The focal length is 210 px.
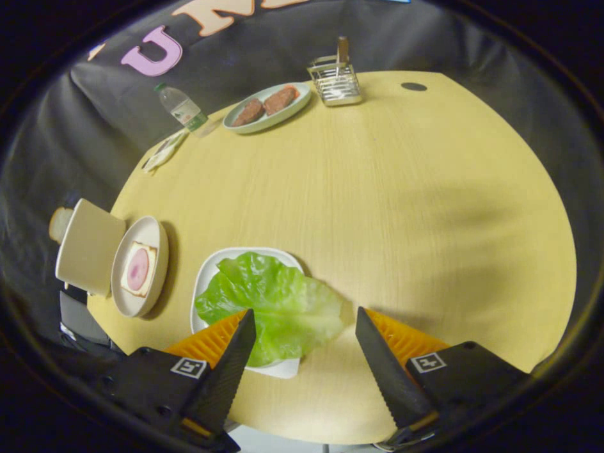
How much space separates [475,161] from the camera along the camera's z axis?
7.56 inches

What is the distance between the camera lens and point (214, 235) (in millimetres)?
279

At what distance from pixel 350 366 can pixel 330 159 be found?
28.1cm

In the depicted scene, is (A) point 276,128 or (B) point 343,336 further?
(A) point 276,128

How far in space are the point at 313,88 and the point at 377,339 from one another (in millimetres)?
568

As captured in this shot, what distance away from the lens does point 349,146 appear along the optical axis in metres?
0.273

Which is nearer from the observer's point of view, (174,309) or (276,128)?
(174,309)

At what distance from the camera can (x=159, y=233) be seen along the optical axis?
0.931ft

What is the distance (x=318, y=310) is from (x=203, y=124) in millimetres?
556

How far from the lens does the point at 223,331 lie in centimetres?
10.7

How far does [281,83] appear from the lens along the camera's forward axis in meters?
0.528

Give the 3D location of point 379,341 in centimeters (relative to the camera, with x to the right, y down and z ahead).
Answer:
(4.3, 7.3, 9.4)

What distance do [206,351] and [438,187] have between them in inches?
10.46

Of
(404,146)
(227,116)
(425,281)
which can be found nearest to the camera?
(425,281)

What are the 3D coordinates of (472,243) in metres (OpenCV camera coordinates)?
(0.168, 0.017, 0.156)

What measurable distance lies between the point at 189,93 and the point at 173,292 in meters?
0.776

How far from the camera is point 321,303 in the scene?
0.557 feet

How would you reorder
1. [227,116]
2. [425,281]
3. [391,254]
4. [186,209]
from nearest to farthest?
[425,281]
[391,254]
[186,209]
[227,116]

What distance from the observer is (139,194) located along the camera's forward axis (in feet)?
1.587

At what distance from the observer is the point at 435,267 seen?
16.2 cm

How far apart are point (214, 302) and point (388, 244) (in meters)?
0.189

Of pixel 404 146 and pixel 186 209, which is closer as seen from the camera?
pixel 404 146

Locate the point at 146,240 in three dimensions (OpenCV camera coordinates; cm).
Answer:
(-30.6, 2.9, 33.0)
